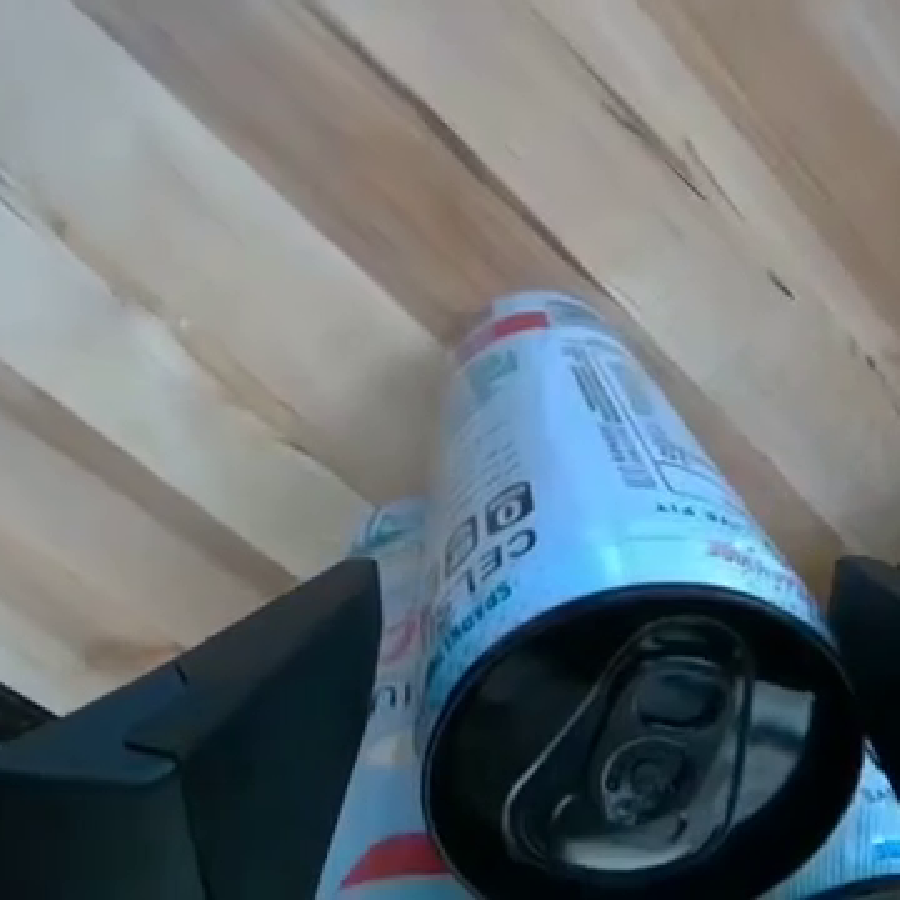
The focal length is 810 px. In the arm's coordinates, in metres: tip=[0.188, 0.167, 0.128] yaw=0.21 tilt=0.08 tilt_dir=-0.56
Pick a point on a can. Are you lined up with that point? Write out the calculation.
Can: pixel (621, 613)
Spot straight below the gripper: (617, 587)
Gap right in the picture ≈ -0.003 m
Gap up in the picture ≈ 0.007 m (as if seen from straight overhead; perspective puts the point's pixel below the landing spot)
Picture right, in the arm's axes = (cos(yaw), sin(yaw)) = (cos(0.21), sin(0.21)) = (0.978, 0.208)
Picture up, in the arm's axes = (-sin(yaw), cos(yaw)) = (-0.208, 0.978)
Move = gap right · picture right + gap up · picture up = -0.003 · (0.978, 0.208) + 0.007 · (-0.208, 0.978) = (-0.004, 0.006) m
Target = tip + move = (0.188, 0.167) + (-0.004, 0.006) = (0.184, 0.173) m
Distance to move = √((-0.004)² + 0.006²) = 0.007 m
Lined up (within 0.02 m)? 0.007 < 0.02, so yes
